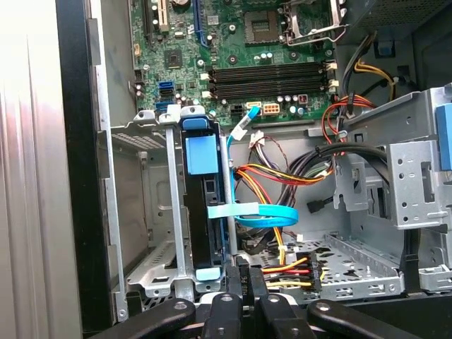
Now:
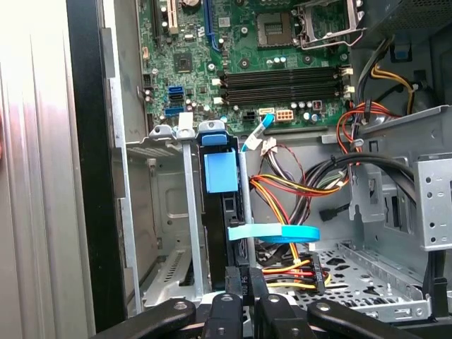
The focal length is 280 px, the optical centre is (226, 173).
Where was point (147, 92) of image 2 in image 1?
[138, 87]
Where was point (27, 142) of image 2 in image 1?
[22, 137]
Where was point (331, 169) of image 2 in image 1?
[316, 160]
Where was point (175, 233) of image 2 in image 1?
[166, 224]
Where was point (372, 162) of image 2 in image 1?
[354, 151]
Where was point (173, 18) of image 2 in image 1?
[163, 15]
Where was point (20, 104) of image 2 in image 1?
[16, 100]
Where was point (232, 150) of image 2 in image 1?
[213, 134]
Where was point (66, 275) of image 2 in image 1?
[59, 267]
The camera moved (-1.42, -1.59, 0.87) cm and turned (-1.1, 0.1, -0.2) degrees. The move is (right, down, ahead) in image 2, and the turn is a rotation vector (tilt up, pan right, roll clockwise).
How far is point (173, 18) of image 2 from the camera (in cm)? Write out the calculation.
Match in image 1: (163, 15)
Lens distortion: small
Without the rotation = (163, 15) rotated by (1.1, -0.1, 0.2) degrees = (162, 8)
Parallax in x = 162 − 173 = -11 px
Pixels from centre = 162 − 226 = -64 px
Depth = (focal length × move right − pixels from centre × move ahead) / parallax = (280 × (-1.42) − (-64) × 0.87) / (-11) = (-397.6 − (-55.68)) / (-11) = -341.92 / (-11) = 31.1 cm
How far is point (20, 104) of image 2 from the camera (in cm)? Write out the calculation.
Match in image 1: (16, 100)
Lens distortion: small
Without the rotation = (16, 100) rotated by (1.1, -0.1, 0.2) degrees = (14, 93)
Parallax in y = 93 − 104 = -11 px
Pixels from centre = 93 − 173 = -80 px
Depth = (focal length × move down − pixels from centre × move ahead) / parallax = (280 × (-1.59) − (-80) × 0.87) / (-11) = (-445.2 − (-69.6)) / (-11) = -375.6 / (-11) = 34.1 cm
